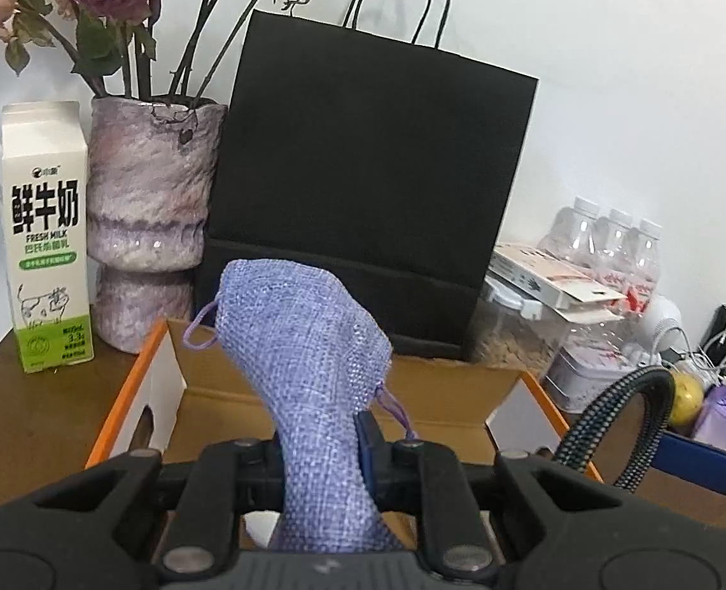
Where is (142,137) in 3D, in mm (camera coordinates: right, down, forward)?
(-171, -125, 330)

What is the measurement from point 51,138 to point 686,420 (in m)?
0.737

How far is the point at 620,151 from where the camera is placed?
532 mm

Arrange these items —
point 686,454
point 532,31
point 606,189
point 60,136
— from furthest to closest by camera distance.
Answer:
point 606,189 → point 532,31 → point 60,136 → point 686,454

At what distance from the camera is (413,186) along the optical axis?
1.305ft

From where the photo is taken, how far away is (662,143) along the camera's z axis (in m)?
0.533

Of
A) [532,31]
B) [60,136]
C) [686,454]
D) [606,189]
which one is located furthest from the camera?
[606,189]

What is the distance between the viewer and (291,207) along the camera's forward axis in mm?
396

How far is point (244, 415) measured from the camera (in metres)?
0.384

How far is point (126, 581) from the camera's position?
48mm

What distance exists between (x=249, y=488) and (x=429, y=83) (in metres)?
0.357

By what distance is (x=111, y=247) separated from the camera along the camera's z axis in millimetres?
360

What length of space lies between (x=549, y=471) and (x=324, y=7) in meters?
0.471

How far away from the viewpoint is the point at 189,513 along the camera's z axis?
6.8 cm

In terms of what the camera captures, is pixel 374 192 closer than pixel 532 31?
Yes

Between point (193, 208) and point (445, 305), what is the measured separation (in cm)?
24.4

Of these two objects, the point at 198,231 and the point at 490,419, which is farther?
the point at 490,419

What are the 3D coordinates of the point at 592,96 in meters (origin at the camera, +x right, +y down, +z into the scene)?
(0.284, -0.241, 0.496)

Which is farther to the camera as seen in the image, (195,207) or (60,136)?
(195,207)

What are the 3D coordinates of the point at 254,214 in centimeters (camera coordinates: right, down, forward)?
(-9.1, -6.9, 39.4)

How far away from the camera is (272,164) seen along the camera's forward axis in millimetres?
379

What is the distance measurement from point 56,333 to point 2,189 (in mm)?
140

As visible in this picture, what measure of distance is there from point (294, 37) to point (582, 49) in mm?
353
